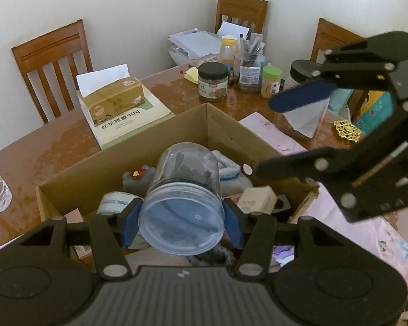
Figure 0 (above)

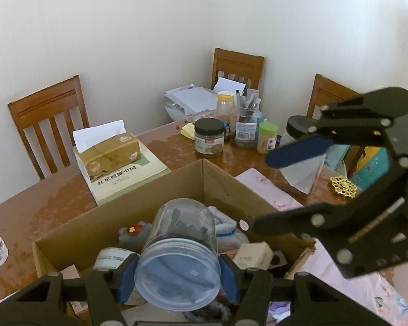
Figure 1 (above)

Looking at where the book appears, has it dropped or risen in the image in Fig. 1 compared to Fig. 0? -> dropped
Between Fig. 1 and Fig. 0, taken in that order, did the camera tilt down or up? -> down
